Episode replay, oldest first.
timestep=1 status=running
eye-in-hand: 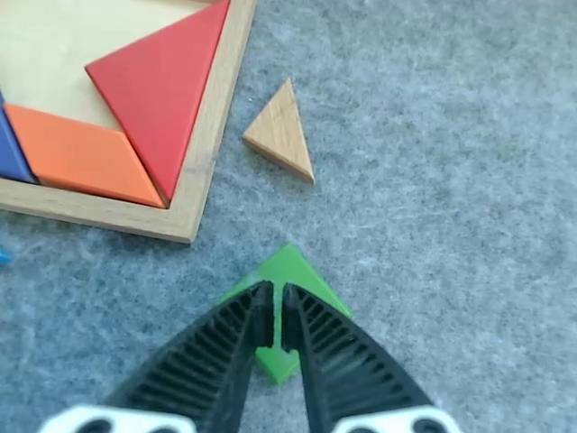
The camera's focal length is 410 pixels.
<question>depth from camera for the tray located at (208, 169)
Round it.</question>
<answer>~6 in</answer>
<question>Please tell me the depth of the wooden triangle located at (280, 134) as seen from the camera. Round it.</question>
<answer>~6 in</answer>
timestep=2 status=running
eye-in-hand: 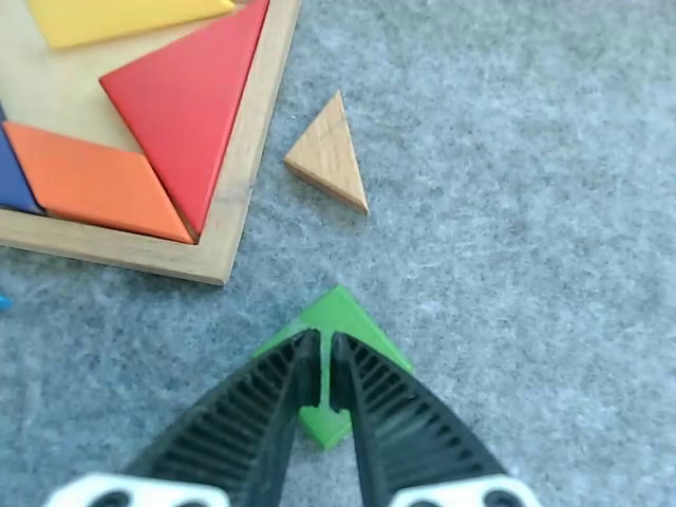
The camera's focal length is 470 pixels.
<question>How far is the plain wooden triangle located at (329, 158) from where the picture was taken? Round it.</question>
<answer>~6 in</answer>
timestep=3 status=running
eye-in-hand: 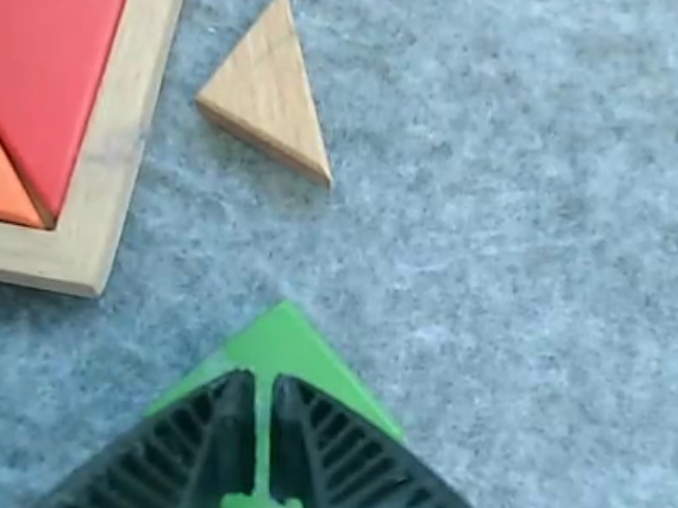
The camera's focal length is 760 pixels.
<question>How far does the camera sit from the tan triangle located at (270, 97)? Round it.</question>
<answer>~6 in</answer>
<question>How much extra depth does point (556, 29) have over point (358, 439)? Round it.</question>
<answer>~3 in</answer>
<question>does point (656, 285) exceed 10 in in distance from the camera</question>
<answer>no</answer>
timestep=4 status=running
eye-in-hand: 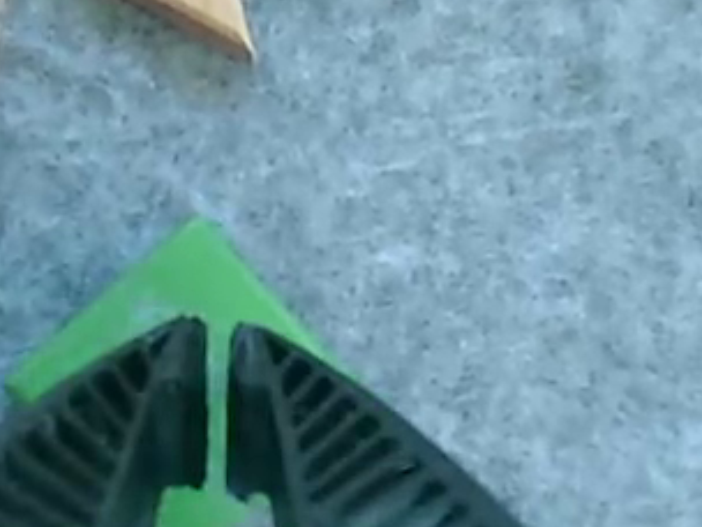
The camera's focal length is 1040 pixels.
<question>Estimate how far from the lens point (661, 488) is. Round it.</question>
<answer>~6 in</answer>
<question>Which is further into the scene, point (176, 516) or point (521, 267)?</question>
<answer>point (521, 267)</answer>
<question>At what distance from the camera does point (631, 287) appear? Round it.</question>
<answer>~6 in</answer>
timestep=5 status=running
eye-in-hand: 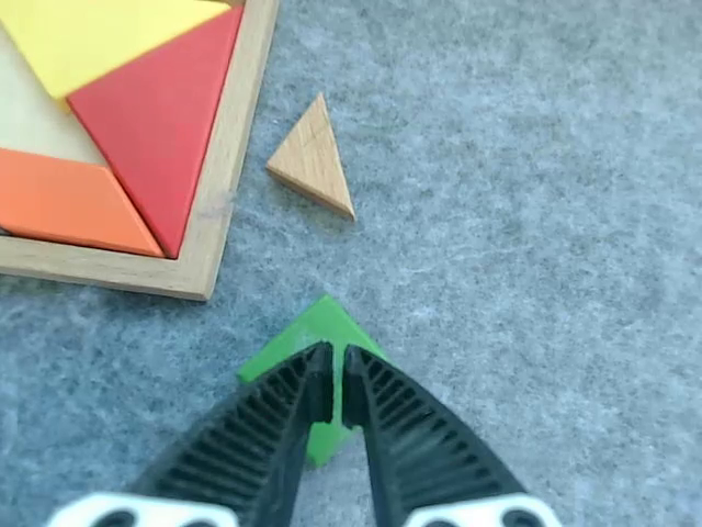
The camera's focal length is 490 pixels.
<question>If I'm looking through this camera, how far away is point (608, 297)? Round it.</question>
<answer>~6 in</answer>
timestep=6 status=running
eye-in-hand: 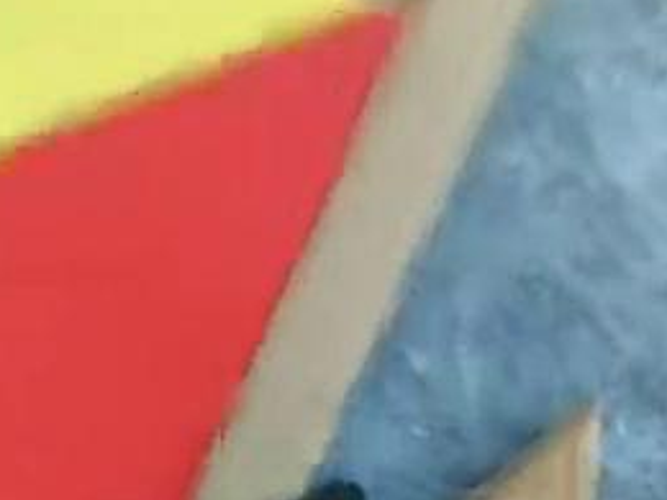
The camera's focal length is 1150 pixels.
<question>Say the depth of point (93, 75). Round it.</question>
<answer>~4 in</answer>
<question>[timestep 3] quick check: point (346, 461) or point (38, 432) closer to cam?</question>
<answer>point (346, 461)</answer>
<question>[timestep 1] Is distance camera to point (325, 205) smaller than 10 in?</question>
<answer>yes</answer>
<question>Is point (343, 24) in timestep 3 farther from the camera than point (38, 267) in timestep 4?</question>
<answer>yes</answer>
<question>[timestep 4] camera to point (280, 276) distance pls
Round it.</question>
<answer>~6 in</answer>
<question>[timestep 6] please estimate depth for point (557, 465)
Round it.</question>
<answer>~4 in</answer>
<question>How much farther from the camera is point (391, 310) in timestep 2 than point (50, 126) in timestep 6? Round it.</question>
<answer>2 in</answer>
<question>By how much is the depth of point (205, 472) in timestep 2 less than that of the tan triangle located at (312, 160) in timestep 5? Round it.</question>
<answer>3 in</answer>
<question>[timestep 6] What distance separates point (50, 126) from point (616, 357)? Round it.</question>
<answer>~2 in</answer>
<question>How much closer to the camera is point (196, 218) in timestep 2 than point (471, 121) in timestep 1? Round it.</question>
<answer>1 in</answer>
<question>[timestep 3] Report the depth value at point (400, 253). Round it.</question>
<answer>~6 in</answer>
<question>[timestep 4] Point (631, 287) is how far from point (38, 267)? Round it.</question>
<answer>~3 in</answer>
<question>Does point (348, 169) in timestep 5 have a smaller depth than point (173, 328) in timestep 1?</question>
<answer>no</answer>
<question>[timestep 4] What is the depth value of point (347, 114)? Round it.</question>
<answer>~6 in</answer>
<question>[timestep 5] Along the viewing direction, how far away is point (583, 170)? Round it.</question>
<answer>~7 in</answer>
